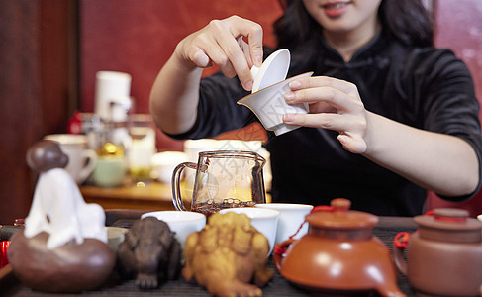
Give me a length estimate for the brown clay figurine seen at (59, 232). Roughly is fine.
15 cm
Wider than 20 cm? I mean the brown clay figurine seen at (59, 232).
no
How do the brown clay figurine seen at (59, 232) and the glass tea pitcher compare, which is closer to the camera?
the brown clay figurine
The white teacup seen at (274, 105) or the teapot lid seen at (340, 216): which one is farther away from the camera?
the white teacup
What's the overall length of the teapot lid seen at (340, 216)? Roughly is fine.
7 cm
